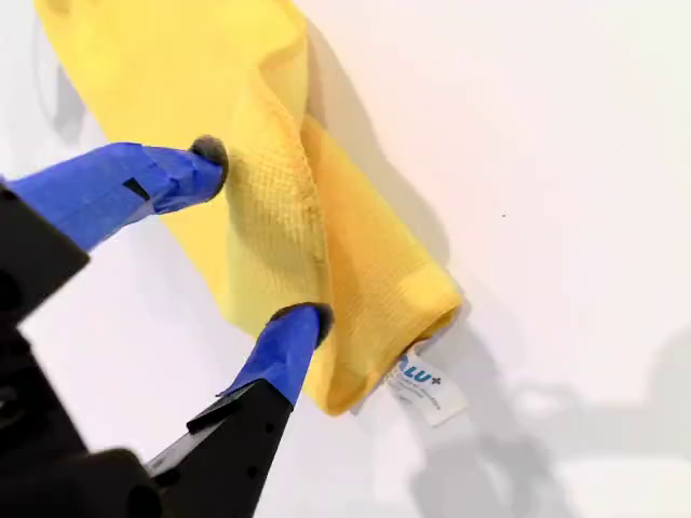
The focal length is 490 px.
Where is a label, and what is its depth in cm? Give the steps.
Pixel: (424, 386)
Edges: (395, 366), (455, 415)
Size in pixels = √((455 − 395)² + (415 − 366)²) = 77 px
Physical size ≈ 2.9 cm
Depth = focal length × physical size / size in pixels = 490 × 2.9 / 77 = 18.5 cm
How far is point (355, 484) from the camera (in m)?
0.22
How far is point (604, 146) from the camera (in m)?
0.15
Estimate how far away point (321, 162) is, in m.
0.18
